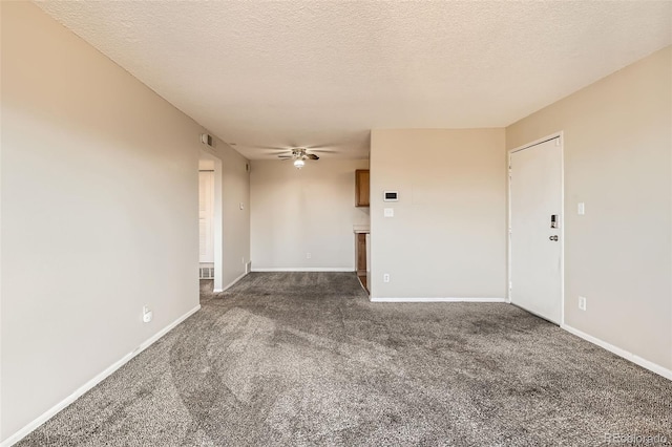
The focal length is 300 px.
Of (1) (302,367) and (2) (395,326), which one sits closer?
(1) (302,367)

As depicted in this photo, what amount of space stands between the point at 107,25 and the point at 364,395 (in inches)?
113

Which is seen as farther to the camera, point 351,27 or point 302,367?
point 302,367

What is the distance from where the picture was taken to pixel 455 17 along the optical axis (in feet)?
6.02

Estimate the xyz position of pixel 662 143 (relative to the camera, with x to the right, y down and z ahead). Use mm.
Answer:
(2402, -592, 2234)

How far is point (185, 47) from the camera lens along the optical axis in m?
2.14

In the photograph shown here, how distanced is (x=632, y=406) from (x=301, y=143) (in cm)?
467

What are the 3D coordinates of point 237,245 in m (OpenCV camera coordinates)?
(-1.85, 0.41, 5.73)

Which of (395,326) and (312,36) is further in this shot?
(395,326)

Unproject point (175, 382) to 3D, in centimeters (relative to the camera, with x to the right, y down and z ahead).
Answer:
(-113, 112, 214)

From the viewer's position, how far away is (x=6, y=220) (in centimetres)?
156

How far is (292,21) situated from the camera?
6.13ft

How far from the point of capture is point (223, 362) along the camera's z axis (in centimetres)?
243

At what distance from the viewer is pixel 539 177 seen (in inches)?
138

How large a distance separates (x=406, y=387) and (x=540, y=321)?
88.1 inches

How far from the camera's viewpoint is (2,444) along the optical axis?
5.03 feet

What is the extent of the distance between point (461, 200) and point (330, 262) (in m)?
3.37

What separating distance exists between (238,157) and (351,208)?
257cm

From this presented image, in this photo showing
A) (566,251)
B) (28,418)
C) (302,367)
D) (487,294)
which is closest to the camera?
(28,418)

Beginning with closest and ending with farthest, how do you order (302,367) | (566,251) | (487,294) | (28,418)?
(28,418) → (302,367) → (566,251) → (487,294)

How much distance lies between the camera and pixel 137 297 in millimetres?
2623

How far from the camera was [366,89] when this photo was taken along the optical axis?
9.41 ft

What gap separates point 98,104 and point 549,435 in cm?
353
